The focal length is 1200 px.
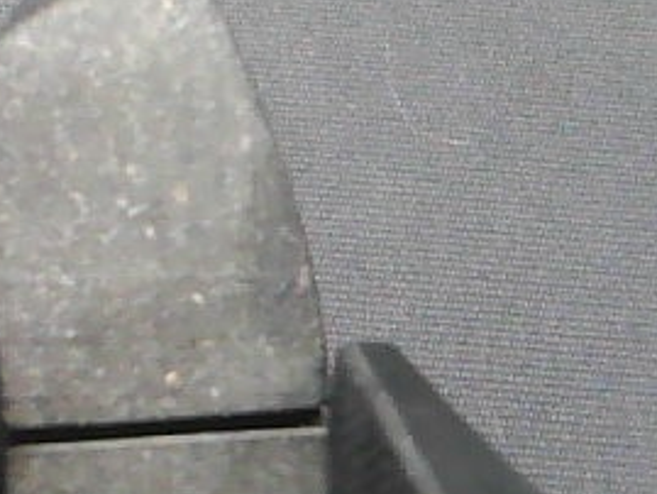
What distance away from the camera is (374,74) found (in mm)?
375

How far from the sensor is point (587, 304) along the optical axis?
36.0cm

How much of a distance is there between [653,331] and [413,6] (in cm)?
12.0

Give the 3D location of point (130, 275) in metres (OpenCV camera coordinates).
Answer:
(-0.020, 0.003, 0.120)

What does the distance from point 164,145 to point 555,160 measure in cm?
26.7

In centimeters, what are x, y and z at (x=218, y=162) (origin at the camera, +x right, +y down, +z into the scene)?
(-1.1, -0.8, 12.2)

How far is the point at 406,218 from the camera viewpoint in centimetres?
35.9

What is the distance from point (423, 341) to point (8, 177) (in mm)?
238

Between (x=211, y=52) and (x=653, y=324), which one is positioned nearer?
(x=211, y=52)

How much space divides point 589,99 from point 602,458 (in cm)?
10.9

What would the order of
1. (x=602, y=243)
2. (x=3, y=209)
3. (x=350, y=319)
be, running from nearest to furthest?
(x=3, y=209) → (x=350, y=319) → (x=602, y=243)

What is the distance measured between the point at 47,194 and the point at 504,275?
25.1 cm

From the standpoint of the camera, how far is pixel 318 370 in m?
0.124

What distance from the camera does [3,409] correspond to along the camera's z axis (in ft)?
0.382

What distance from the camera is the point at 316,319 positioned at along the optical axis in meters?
0.125

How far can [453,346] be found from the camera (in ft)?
1.141

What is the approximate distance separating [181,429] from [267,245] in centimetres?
2.0

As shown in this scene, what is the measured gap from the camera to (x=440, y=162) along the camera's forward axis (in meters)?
0.368

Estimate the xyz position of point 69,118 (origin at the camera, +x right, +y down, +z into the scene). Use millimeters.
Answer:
(-26, -13, 119)

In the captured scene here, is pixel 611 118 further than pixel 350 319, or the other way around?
pixel 611 118

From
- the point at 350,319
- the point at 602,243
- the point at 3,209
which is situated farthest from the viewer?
the point at 602,243

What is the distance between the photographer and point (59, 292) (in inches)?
4.69
